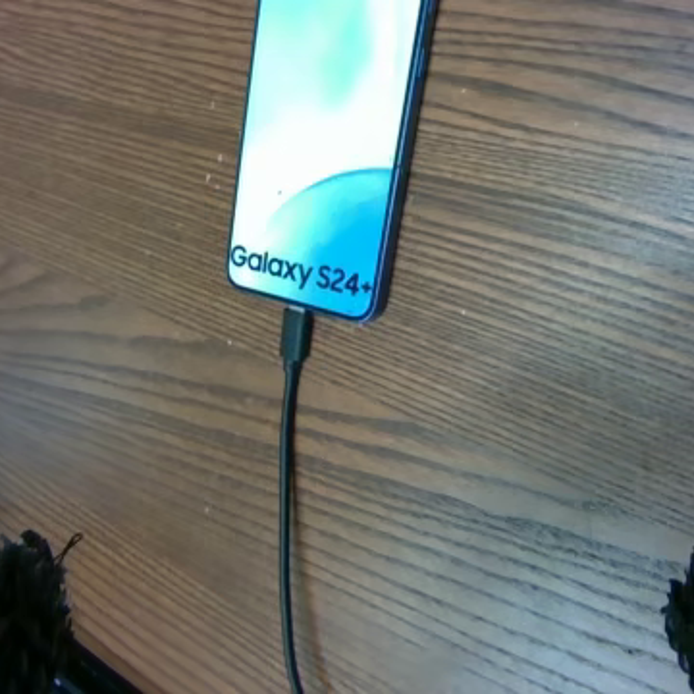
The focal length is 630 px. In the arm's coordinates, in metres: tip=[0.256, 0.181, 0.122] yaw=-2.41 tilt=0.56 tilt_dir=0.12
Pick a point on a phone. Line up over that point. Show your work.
Phone: at (340, 49)
Spot straight below the gripper: (564, 406)
Error right in the picture ≈ -0.083 m
Error up in the picture ≈ 0.127 m
Picture right, in the arm's axes = (cos(yaw), sin(yaw)) = (cos(-2.41), sin(-2.41)) = (-0.744, -0.668)
Picture up, in the arm's axes = (-sin(yaw), cos(yaw)) = (0.668, -0.744)
Move = error right × picture right + error up × picture up = -0.083 × (-0.744, -0.668) + 0.127 × (0.668, -0.744) = (0.147, -0.039) m
New position = tip + move = (0.256, 0.181) + (0.147, -0.039) = (0.403, 0.142) m
Distance to move = √(0.147² + (-0.039)²) = 0.152 m
Already lined up (within 0.02 m)? 0.152 ≥ 0.02, so no
